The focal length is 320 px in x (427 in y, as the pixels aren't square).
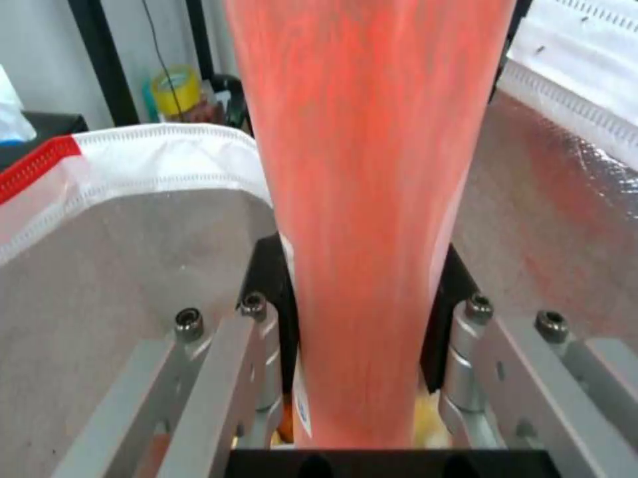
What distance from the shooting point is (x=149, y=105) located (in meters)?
0.886

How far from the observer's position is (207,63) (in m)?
1.259

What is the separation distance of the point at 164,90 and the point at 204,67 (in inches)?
18.49

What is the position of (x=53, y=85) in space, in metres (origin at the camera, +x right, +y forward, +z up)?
(-0.558, 0.677, 0.242)

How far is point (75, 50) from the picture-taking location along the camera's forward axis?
0.719 meters

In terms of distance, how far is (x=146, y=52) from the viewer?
0.912 metres

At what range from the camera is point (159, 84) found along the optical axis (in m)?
0.852

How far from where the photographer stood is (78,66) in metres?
0.728

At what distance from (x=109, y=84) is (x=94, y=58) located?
46 millimetres

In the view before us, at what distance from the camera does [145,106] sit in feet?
2.945

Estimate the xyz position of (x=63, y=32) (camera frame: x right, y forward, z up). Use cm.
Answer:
(-54.6, 68.9, 33.2)

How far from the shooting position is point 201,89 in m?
0.901

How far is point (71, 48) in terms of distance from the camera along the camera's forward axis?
708mm

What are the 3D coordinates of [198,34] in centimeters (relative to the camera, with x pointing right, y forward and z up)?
(-43.7, 117.4, 56.1)
